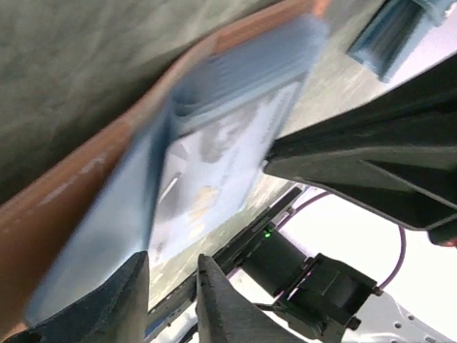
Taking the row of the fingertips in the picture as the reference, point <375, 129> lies above it.
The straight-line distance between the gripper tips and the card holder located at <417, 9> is 8 inches.
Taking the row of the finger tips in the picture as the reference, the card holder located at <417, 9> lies above it.
